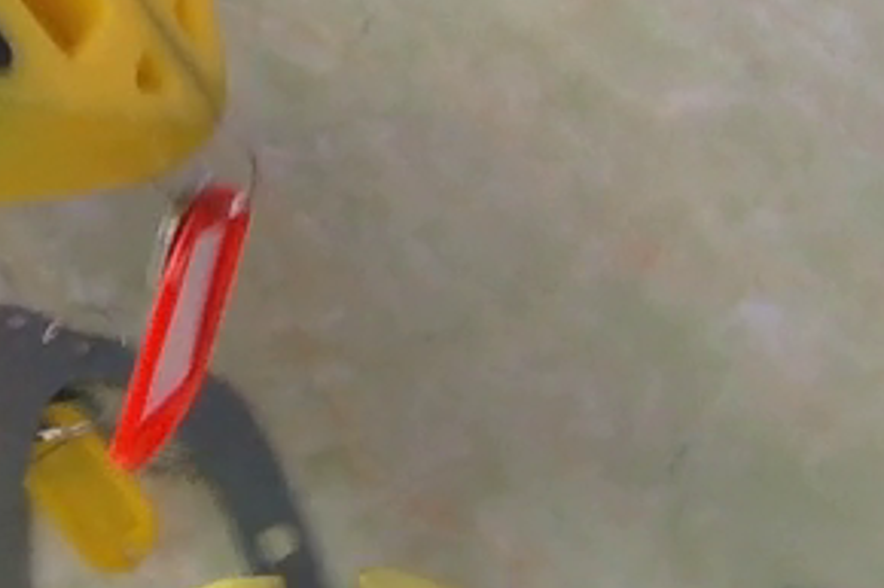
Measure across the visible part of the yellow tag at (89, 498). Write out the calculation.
Real span ≈ 4.1 cm
Edge pixels: (42, 439), (139, 561)
Apparent span = √((139 − 42)² + (561 − 439)²) = 156 px
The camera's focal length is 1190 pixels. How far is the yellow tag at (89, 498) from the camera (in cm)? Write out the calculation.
Depth = focal length × real span ÷ apparent span = 1190 × 4.1 ÷ 156 = 31.3 cm
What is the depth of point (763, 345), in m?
0.376
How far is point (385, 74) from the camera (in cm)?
43.1
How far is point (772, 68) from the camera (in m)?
0.468
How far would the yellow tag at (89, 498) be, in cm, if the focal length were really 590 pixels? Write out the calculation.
Depth = focal length × real span ÷ apparent span = 590 × 4.1 ÷ 156 = 15.5 cm
